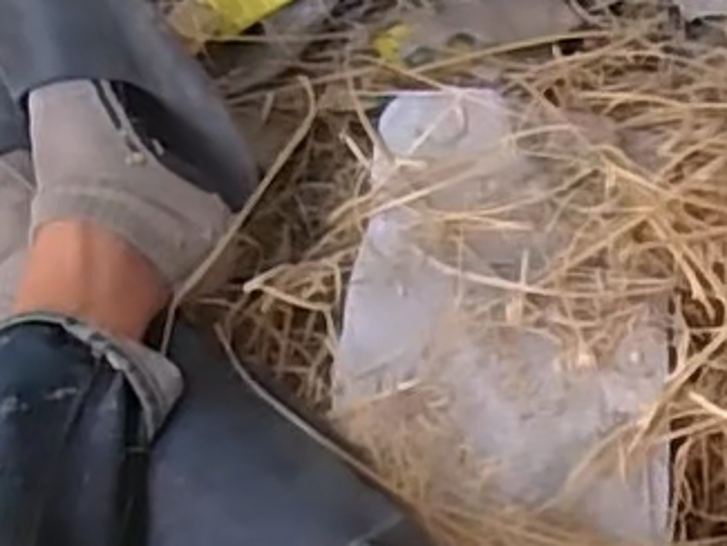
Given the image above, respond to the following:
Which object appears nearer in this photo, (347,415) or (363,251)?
(347,415)

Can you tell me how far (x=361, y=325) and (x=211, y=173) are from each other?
0.466 feet

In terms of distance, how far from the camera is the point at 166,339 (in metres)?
0.72

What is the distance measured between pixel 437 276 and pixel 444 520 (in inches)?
6.82

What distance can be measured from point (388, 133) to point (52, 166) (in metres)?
0.22

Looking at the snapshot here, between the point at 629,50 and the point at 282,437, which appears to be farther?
the point at 629,50

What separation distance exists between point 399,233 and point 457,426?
137mm

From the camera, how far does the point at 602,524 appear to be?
2.282 feet

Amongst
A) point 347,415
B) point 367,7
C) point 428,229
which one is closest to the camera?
point 347,415

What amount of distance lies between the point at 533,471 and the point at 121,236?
0.887 ft

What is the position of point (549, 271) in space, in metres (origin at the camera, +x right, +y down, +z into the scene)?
(0.111, -0.001, 0.749)

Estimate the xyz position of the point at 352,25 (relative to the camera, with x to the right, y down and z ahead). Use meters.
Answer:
(-0.010, -0.207, 1.051)

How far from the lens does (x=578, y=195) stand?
76.9cm

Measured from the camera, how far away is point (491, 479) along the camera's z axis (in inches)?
27.33

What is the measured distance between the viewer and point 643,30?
0.98 m

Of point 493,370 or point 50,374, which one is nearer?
point 50,374

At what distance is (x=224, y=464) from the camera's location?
64.5 cm

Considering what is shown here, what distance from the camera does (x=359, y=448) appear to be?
0.69m

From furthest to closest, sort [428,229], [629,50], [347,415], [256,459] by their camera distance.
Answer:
[629,50] > [428,229] > [347,415] > [256,459]

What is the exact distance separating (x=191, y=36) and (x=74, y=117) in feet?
0.90

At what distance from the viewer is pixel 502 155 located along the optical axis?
0.80m

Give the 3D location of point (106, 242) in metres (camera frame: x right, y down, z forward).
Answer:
(-0.146, -0.018, 0.731)

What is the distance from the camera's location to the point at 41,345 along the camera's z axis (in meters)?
0.67
